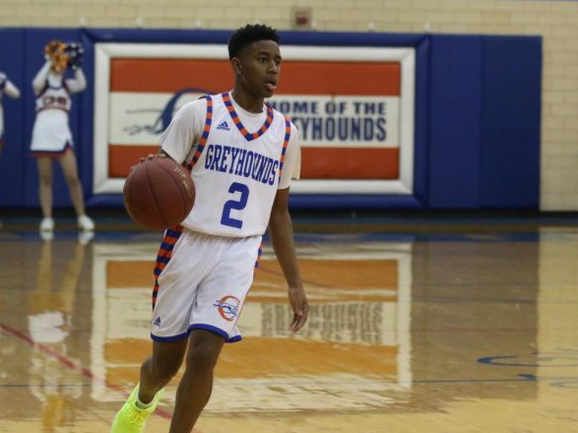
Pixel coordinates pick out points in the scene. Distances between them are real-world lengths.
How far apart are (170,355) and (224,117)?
0.99 metres

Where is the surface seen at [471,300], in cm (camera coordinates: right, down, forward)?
(151, 70, 1307)

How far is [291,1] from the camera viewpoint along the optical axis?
2239 centimetres

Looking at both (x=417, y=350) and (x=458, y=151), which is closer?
(x=417, y=350)

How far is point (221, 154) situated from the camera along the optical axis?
640 cm

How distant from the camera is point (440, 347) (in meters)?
10.3

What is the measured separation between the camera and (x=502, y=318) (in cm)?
1189

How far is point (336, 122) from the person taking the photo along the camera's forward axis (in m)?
22.5

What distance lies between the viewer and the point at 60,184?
21.8m

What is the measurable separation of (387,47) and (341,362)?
13431mm

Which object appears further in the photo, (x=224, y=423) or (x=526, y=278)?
(x=526, y=278)

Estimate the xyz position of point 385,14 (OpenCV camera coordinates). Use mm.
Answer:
(1380, -2892, 22683)

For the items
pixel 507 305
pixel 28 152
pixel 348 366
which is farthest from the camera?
pixel 28 152

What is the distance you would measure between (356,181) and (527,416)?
14711 millimetres

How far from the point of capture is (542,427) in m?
7.56

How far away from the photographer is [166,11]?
22.2 m

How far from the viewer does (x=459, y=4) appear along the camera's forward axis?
897 inches

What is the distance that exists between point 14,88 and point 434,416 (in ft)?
42.2

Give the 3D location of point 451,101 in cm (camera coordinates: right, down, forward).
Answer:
(234, -165, 2283)

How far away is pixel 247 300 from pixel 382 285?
183 centimetres

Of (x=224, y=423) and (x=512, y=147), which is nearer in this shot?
(x=224, y=423)

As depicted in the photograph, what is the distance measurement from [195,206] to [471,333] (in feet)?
16.6

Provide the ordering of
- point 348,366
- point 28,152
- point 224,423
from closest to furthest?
point 224,423, point 348,366, point 28,152
